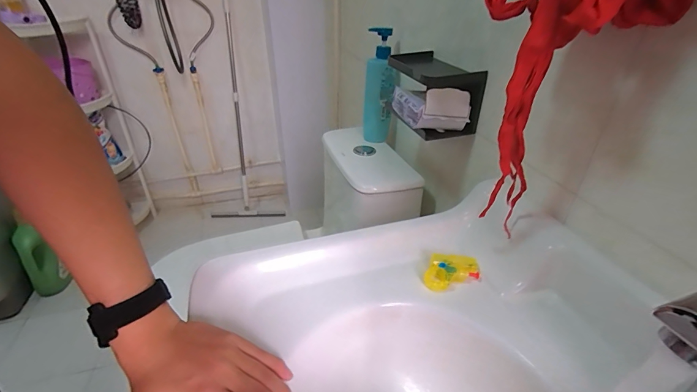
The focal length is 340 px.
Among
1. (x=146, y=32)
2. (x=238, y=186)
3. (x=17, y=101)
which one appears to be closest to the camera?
(x=17, y=101)

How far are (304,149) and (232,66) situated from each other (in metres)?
0.55

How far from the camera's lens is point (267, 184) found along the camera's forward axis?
2.06 meters

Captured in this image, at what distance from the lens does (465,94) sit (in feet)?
1.91

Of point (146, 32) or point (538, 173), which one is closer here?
point (538, 173)

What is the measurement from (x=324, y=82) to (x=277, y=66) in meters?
0.28

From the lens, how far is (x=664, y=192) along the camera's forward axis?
0.35m

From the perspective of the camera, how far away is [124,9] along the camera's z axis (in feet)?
4.80

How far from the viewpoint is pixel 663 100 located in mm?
334

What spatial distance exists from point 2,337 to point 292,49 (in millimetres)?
1617

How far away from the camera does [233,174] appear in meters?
1.98

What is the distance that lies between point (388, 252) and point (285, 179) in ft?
5.22

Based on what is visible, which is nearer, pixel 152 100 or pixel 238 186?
pixel 152 100

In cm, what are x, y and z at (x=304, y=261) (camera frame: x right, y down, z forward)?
(-6.3, 9.4, 49.2)

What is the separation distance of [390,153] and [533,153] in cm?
42.1

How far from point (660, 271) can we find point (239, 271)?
480 mm

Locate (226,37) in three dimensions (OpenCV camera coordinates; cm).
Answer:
(-58.9, -76.6, 167.4)

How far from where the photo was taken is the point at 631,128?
0.37 metres

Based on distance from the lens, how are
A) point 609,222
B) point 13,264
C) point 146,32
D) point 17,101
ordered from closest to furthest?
1. point 17,101
2. point 609,222
3. point 13,264
4. point 146,32

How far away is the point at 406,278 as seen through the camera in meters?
0.48

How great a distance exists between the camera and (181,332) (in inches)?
13.21

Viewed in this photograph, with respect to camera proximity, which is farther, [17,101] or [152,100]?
[152,100]

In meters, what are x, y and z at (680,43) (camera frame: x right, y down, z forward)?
(0.300, -0.137, 0.311)
